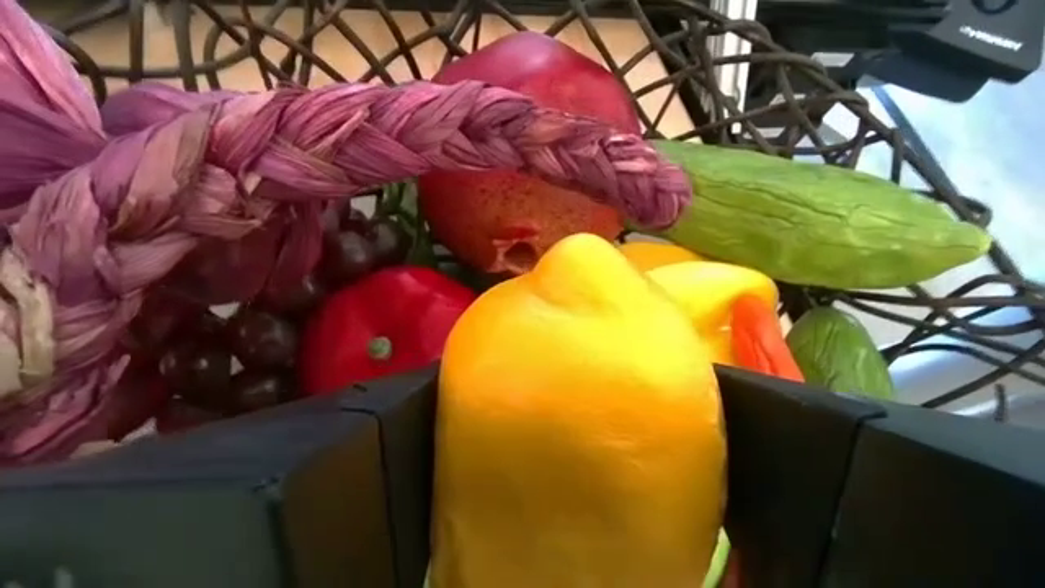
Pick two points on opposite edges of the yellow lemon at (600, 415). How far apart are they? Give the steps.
True span: about 4.7 cm
Edges: (437, 406), (724, 422)
Span in pixels = sqrt((724 - 437)^2 + (422 - 406)^2) = 287 px
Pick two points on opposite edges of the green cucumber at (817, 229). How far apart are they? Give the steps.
True span: about 4.3 cm
Edges: (807, 285), (829, 166)
Span in pixels = sqrt((829 - 807)^2 + (285 - 166)^2) = 121 px
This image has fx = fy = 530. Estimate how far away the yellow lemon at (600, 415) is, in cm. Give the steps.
Depth = focal length * true span / span in pixels = 530 * 4.7 / 287 = 8.7 cm
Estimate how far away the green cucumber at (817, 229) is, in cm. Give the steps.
Depth = focal length * true span / span in pixels = 530 * 4.3 / 121 = 18.8 cm
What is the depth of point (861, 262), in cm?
17.9
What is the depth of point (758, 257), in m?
0.19
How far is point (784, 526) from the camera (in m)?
0.08
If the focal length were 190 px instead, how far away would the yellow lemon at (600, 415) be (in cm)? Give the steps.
Depth = focal length * true span / span in pixels = 190 * 4.7 / 287 = 3.1 cm
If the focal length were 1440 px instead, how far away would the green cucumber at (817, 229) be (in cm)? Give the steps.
Depth = focal length * true span / span in pixels = 1440 * 4.3 / 121 = 51.2 cm
